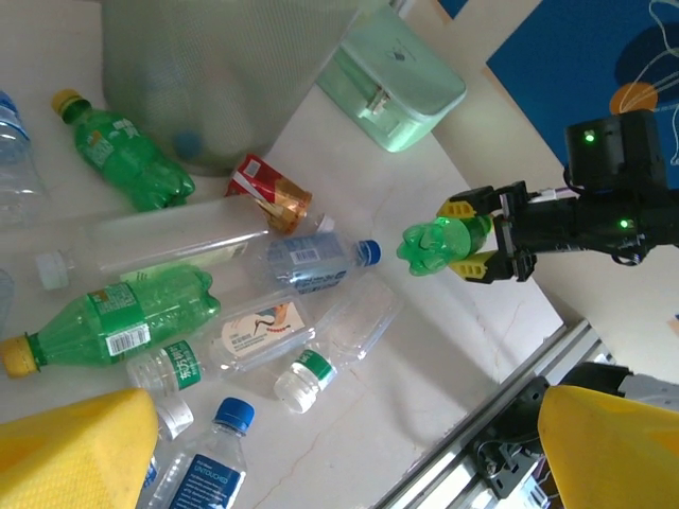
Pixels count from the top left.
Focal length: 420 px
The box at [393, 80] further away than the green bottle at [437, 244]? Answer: yes
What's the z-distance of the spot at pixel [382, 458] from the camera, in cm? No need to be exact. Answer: 44 cm
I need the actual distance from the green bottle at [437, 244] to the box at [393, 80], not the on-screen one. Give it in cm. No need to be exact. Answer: 32 cm
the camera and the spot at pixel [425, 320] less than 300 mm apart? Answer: no
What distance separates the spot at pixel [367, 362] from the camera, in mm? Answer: 483 mm
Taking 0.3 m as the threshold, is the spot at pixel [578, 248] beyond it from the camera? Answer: yes
